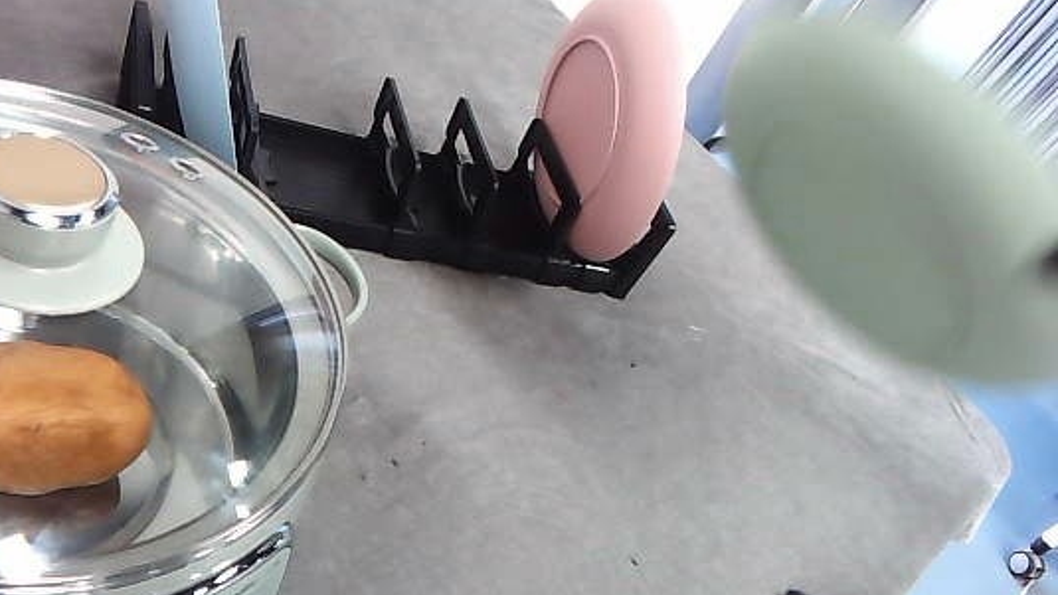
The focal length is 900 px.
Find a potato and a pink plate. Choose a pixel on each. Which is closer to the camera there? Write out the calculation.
Potato: at (22, 416), depth: about 34.5 cm
Pink plate: at (614, 119), depth: about 63.6 cm
Depths: 34.5 < 63.6
Closer: potato
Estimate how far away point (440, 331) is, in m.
0.640
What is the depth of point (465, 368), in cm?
62.5
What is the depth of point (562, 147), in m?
0.712
